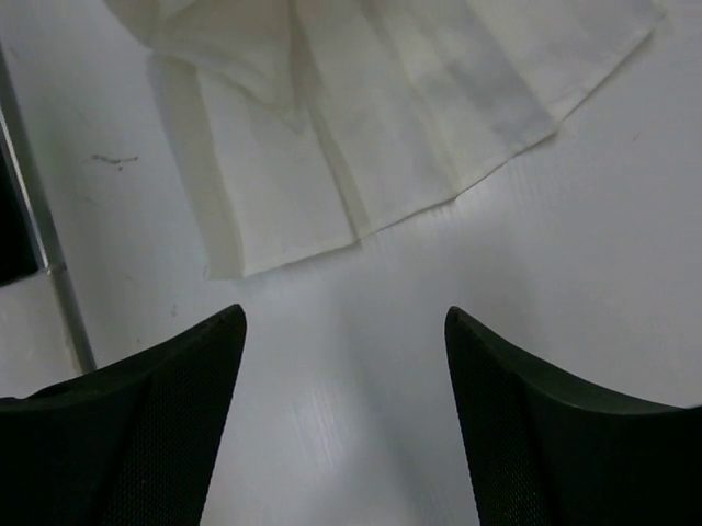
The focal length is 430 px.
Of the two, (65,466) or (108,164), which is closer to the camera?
(65,466)

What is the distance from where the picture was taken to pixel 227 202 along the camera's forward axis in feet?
1.006

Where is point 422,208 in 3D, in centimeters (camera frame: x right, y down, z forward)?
(4.0, -3.3, 27.8)

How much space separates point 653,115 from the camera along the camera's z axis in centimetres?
25.0

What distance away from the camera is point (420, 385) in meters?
0.284

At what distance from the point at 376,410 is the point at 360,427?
0.058 ft

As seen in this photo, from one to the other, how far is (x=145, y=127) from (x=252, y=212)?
0.107 m

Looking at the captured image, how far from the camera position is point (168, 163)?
0.315 m

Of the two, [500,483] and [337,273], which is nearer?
[500,483]

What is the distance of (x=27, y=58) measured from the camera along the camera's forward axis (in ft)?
1.101

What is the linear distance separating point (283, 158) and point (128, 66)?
14.3 cm

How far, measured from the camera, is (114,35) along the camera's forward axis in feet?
1.044

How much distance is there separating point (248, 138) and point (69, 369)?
0.233 m

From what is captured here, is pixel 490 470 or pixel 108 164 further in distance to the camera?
pixel 108 164

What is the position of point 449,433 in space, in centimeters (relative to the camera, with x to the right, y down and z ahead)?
(5.8, 11.3, 28.0)

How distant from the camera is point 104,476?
0.069m

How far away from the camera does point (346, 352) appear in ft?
0.964

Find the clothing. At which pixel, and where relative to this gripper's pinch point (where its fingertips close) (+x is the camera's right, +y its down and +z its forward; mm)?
(417, 110), offset (42, -115, 127)
